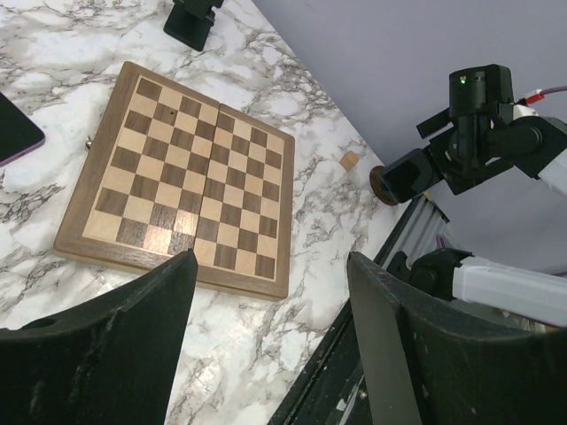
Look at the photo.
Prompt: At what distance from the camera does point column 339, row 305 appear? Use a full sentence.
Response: Point column 339, row 305 is at a depth of 55.9cm.

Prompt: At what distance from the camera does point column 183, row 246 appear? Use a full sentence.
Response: Point column 183, row 246 is at a depth of 42.8cm.

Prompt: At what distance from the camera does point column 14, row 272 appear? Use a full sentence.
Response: Point column 14, row 272 is at a depth of 34.7cm.

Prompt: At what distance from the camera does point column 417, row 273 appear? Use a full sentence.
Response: Point column 417, row 273 is at a depth of 53.7cm.

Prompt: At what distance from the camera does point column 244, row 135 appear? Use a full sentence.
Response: Point column 244, row 135 is at a depth of 55.1cm.

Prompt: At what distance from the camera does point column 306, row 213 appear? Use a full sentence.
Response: Point column 306, row 213 is at a depth of 59.5cm.

